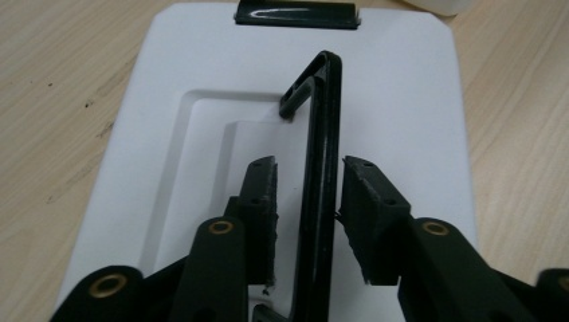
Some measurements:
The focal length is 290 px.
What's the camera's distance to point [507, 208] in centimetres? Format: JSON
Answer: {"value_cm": 15.0}
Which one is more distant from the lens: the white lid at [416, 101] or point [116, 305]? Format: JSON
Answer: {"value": "white lid at [416, 101]"}
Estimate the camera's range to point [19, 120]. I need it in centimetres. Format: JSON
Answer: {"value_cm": 18.6}
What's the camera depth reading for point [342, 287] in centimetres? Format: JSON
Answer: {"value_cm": 12.3}
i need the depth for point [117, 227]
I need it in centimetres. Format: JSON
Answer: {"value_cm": 13.3}
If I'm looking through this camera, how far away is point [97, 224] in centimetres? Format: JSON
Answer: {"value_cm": 13.3}
